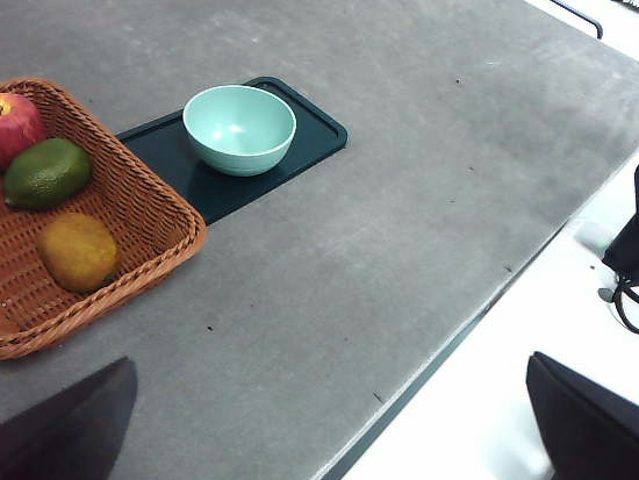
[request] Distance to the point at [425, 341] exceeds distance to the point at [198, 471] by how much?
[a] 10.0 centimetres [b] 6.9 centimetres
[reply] [a] 10.0 centimetres
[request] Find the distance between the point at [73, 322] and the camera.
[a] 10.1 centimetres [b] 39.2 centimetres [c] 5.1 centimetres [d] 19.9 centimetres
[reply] [b] 39.2 centimetres
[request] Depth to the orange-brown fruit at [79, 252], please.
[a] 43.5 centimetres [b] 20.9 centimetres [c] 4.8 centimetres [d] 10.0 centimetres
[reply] [a] 43.5 centimetres
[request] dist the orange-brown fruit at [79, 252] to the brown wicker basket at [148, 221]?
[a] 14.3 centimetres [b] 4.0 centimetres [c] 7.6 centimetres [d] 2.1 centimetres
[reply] [c] 7.6 centimetres
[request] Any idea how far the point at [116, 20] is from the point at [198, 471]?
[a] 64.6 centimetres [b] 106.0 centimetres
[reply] [a] 64.6 centimetres
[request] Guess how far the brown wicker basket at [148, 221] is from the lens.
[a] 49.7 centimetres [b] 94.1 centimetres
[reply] [a] 49.7 centimetres
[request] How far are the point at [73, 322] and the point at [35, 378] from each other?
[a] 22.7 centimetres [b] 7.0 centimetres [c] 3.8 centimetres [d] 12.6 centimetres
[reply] [b] 7.0 centimetres
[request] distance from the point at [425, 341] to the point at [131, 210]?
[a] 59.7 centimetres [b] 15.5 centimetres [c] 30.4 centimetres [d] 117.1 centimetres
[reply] [c] 30.4 centimetres
